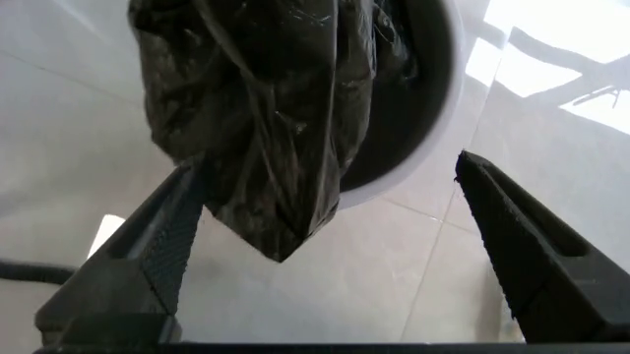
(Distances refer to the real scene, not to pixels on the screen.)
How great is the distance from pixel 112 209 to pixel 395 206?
16.43 inches

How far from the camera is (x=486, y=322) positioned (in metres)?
0.473

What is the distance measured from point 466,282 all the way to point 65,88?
634 mm

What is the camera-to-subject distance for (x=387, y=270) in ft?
1.581

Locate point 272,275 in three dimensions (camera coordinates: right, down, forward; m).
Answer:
(-0.063, 0.152, 0.486)

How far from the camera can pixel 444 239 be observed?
0.482m

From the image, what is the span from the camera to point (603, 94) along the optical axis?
19.05 inches

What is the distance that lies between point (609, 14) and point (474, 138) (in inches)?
11.30

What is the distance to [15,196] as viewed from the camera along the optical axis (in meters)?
0.452

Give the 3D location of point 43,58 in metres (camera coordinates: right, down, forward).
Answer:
(-0.364, -0.159, 0.421)

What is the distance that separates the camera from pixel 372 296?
48.1 centimetres

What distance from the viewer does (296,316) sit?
1.585 feet

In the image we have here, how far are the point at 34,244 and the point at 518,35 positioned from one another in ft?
2.627

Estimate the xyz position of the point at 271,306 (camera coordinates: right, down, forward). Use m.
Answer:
(-0.064, 0.198, 0.484)

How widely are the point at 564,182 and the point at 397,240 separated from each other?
0.886 ft

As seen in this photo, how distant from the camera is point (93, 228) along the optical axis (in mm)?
461

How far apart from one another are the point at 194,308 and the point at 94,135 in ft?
0.950

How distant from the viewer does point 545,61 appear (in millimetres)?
490
